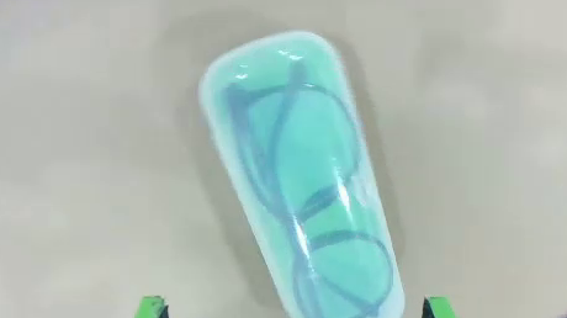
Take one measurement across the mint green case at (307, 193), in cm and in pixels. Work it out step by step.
Actual span ≈ 5.9 cm
Endpoints: (247, 214), (371, 172)
Apparent span = √((371 - 247)² + (214 - 172)²) = 131 px
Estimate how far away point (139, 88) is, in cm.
19.0
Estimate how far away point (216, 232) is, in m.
0.225
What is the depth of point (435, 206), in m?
0.242
